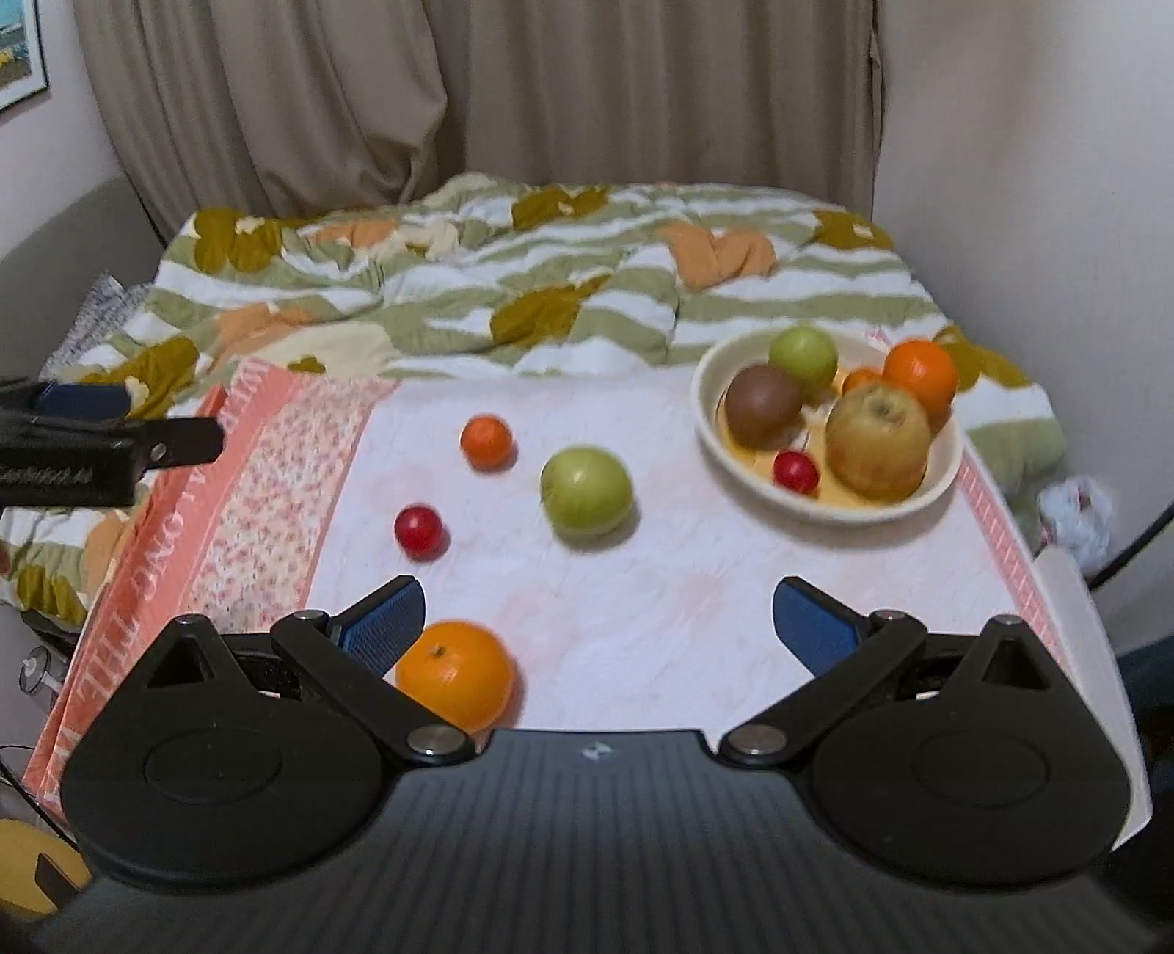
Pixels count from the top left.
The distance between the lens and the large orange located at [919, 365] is 33.2 cm.
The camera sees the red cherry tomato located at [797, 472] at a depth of 32.4 cm.
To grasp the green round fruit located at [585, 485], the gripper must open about 5.2 cm.
